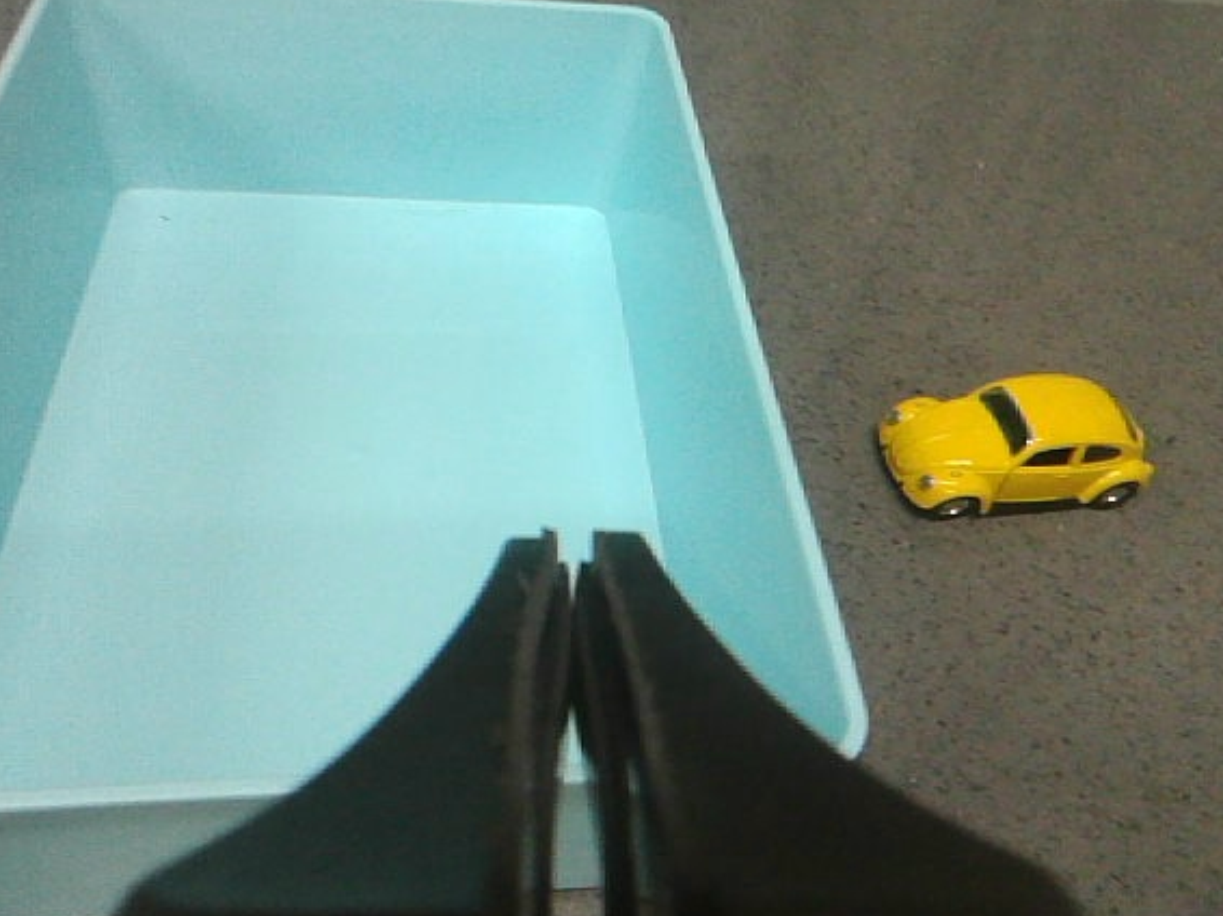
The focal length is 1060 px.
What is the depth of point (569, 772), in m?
0.222
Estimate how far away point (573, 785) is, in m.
0.228
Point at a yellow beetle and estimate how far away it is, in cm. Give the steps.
Position in the image: (1033, 437)
Endpoints: (883, 453), (1144, 435)
Apparent size = sqrt((1144 - 883)**2 + (453 - 435)**2) = 262 px
True size ~ 9.7 cm
Distance from the camera = focal length * true size / apparent size = 1060 * 9.7 / 262 = 39.2 cm
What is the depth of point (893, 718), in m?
0.343
